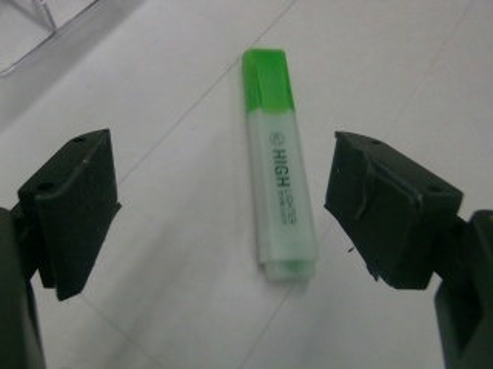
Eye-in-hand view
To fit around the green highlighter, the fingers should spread 2.3 centimetres.
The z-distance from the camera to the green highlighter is 15.1 centimetres.
